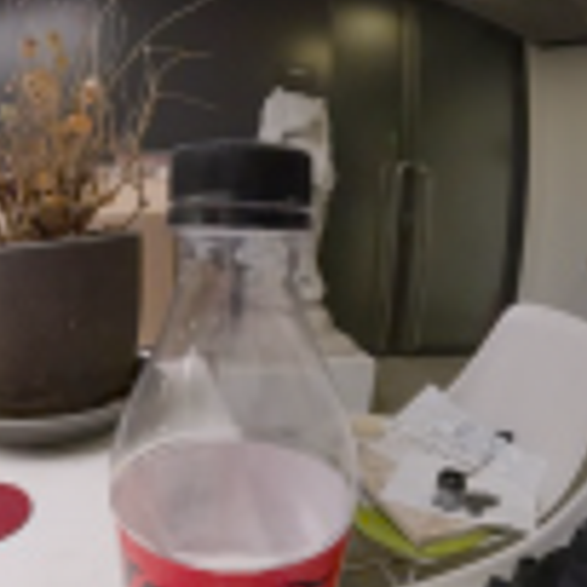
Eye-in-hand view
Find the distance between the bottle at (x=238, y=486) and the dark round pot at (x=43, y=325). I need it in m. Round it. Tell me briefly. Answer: The distance from the bottle at (x=238, y=486) to the dark round pot at (x=43, y=325) is 0.42 metres.
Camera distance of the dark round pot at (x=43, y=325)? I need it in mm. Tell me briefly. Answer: The dark round pot at (x=43, y=325) has a depth from the camera of 432 millimetres.
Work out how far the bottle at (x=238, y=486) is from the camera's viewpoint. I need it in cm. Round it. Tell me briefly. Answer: The estimated depth of the bottle at (x=238, y=486) from the camera is 8 centimetres.
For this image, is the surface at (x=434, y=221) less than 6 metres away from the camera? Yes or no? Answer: Yes.
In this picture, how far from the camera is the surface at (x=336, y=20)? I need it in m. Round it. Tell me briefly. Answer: Relative to the camera, the surface at (x=336, y=20) sits at a depth of 2.90 metres.
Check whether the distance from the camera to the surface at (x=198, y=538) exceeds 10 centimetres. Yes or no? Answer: No.
